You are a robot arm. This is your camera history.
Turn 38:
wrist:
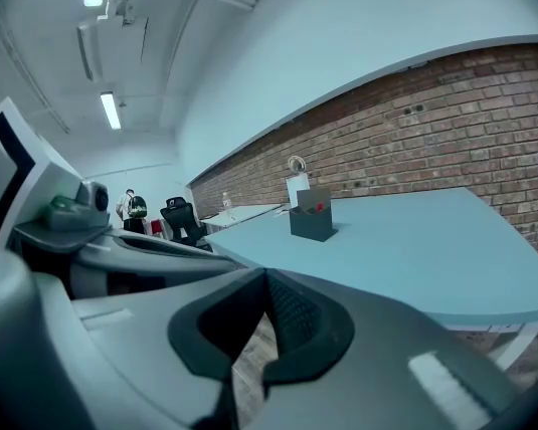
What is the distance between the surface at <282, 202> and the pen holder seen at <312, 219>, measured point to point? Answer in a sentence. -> The 3D distance between the surface at <282, 202> and the pen holder seen at <312, 219> comes to 91.0 cm.
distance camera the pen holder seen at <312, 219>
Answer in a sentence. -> The pen holder seen at <312, 219> lies at roughly 47.4 cm from the camera.
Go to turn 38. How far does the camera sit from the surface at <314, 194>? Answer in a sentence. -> The photo places the surface at <314, 194> at a depth of 51.0 cm.
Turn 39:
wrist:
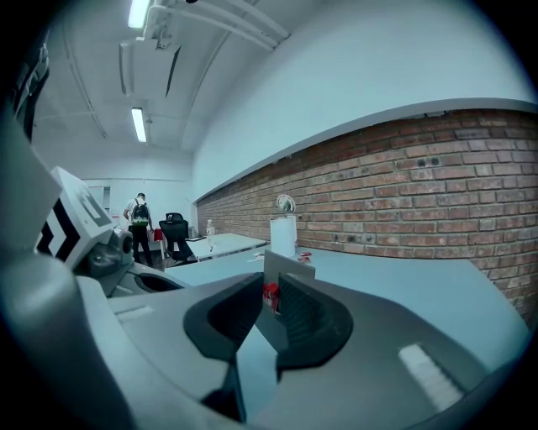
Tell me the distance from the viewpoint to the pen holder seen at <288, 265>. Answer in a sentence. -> Measured from the camera, the pen holder seen at <288, 265> is 23.7 cm away.
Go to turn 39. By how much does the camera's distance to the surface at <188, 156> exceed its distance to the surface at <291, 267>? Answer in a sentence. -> The camera's distance to the surface at <188, 156> is greater than its distance to the surface at <291, 267> by 315.0 cm.
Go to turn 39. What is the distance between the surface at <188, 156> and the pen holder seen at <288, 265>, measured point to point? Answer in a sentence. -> Going straight from the surface at <188, 156> to the pen holder seen at <288, 265> covers 447.1 cm.
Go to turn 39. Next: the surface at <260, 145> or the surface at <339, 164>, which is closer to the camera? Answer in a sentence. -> When the surface at <260, 145> and the surface at <339, 164> are compared by distance to the camera, the closer is the surface at <339, 164>.
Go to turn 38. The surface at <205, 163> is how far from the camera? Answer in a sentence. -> Seen from the camera, the surface at <205, 163> lies at a depth of 216.3 cm.
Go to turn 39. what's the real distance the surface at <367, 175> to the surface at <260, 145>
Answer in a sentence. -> The distance from the surface at <367, 175> to the surface at <260, 145> is 77.0 cm.
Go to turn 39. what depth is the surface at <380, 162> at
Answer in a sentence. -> The surface at <380, 162> appears at a camera distance of 46.5 cm.
